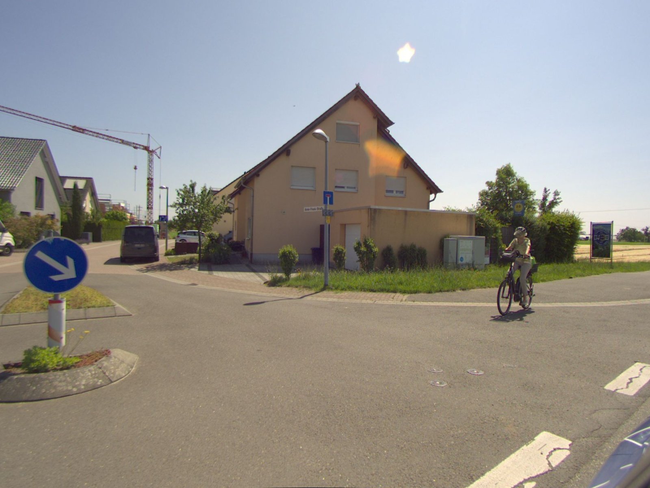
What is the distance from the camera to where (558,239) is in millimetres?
24835

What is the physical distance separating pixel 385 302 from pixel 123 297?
6.80m

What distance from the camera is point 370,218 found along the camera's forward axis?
16185mm

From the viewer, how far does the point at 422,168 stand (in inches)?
1006

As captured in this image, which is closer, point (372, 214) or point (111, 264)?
point (372, 214)

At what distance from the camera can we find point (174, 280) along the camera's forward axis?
15.7 m

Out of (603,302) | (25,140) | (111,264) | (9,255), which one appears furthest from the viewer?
(25,140)

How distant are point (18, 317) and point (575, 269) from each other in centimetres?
1905

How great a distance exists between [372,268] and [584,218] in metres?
19.1

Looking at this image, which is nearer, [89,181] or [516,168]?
[516,168]

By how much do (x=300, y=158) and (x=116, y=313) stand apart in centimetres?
1609

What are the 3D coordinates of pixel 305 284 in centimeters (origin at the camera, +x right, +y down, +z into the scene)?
(-64, 128, 1327)

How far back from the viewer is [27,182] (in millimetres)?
31308

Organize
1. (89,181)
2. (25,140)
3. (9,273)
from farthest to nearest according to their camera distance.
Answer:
(89,181) > (25,140) > (9,273)

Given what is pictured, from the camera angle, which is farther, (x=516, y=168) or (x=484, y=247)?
(x=516, y=168)

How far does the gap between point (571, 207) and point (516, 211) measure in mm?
6954

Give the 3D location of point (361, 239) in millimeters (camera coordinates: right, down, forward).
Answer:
(1543, -187, 17320)

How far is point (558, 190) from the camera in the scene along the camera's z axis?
88.7ft

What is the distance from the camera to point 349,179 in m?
23.5

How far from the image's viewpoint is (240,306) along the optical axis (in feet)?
30.0

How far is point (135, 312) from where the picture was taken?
810 cm

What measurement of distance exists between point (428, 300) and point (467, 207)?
34.4 ft

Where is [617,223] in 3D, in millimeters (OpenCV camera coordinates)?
(17507, -1214, 24668)
